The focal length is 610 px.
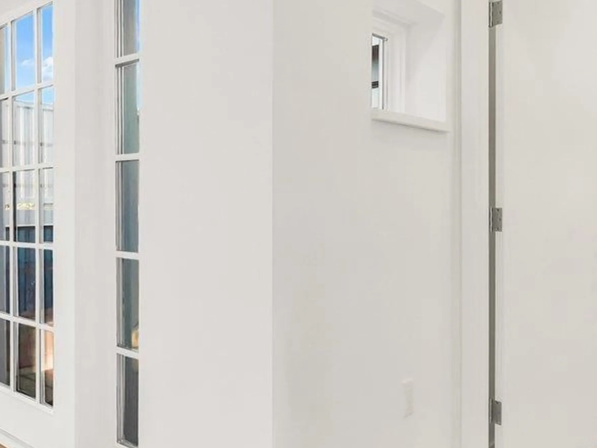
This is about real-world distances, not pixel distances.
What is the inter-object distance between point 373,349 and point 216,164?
795mm

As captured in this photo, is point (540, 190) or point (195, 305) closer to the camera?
point (195, 305)

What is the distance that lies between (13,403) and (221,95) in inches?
72.9

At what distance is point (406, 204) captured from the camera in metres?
2.19

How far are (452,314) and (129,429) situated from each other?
1.29 metres

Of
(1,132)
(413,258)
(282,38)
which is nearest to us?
(282,38)

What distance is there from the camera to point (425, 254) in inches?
91.6

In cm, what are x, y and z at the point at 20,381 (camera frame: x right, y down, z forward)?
(-126, 72, 259)

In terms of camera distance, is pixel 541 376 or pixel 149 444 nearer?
pixel 149 444

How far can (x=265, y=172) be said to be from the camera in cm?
159

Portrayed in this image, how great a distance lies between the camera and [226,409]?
1696 mm

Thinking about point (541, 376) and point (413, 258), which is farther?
point (541, 376)

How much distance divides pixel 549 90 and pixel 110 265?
1906 millimetres

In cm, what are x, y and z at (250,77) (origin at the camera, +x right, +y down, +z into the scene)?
(-13, -38, 161)

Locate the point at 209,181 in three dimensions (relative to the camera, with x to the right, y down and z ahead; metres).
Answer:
(-0.25, -0.12, 1.71)

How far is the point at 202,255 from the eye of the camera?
1731 mm

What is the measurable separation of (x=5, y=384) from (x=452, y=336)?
196 cm

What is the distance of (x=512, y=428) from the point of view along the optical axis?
8.63 ft

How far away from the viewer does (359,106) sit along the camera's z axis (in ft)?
6.34

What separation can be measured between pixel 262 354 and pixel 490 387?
1.34 metres

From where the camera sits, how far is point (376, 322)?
2.04 metres

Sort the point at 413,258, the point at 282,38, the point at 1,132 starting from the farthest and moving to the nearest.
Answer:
the point at 1,132 > the point at 413,258 > the point at 282,38

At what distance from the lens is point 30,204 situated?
254 centimetres
